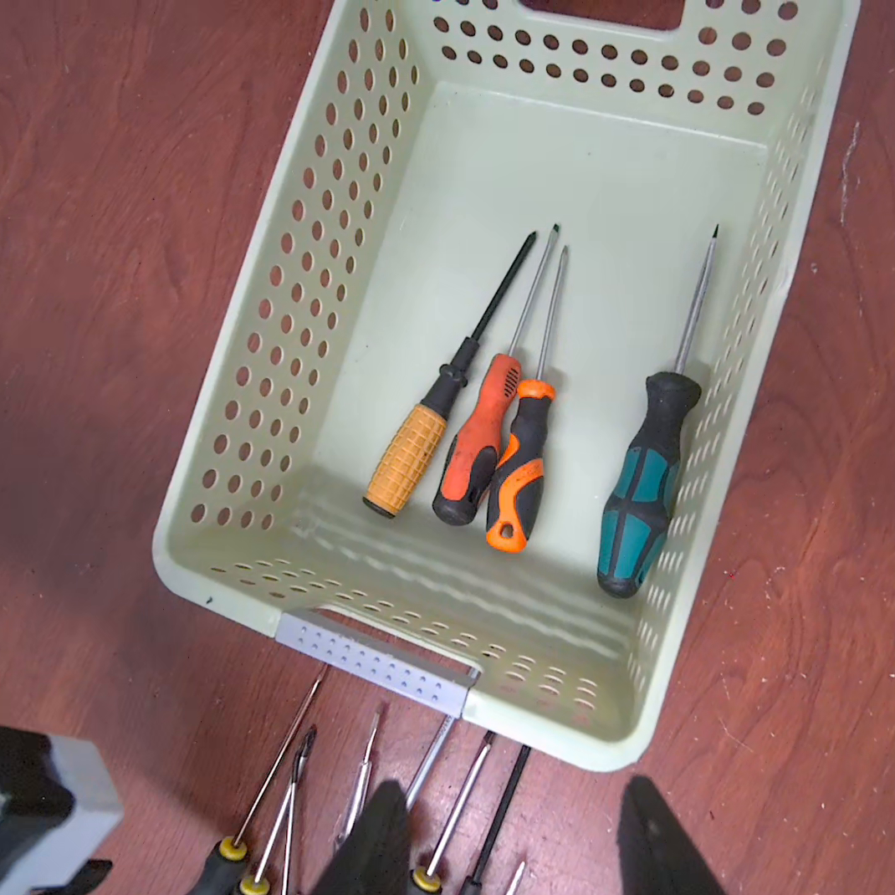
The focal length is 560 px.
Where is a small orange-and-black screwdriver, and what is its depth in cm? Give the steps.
Location: (476, 447)
Opposite edges: (449, 524), (553, 225)
Size in the image = √((553 − 449)² + (524 − 225)²) = 317 px
Physical size ≈ 16.3 cm
Depth = focal length × physical size / size in the image = 560 × 16.3 / 317 = 28.8 cm
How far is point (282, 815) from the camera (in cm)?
29.7
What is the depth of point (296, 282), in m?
0.270
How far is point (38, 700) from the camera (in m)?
0.334
